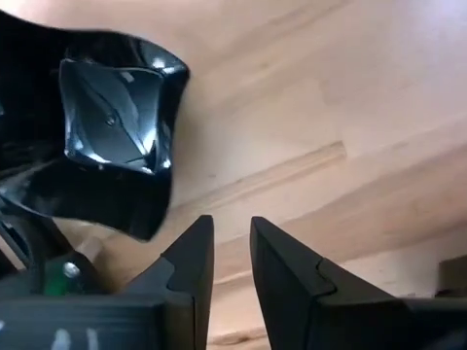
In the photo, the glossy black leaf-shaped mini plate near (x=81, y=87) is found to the left of the gripper.
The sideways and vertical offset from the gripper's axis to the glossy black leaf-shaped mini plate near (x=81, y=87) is 0.07 meters to the left and 0.04 meters up.
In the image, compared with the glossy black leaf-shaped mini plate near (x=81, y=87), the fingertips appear lower.
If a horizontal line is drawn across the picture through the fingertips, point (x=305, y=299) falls below it.
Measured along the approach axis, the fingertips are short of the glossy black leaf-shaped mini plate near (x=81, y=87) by 0.07 meters.
